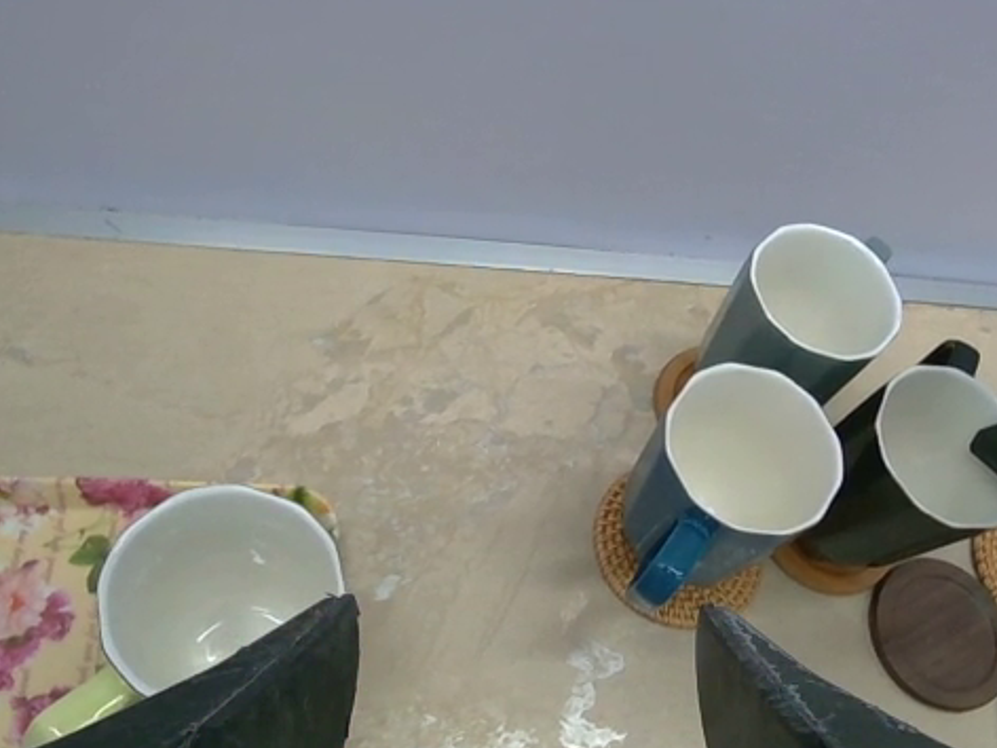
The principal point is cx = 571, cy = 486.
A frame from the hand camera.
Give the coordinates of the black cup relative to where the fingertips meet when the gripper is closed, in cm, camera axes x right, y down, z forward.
(16.9, -2.2, 23.3)
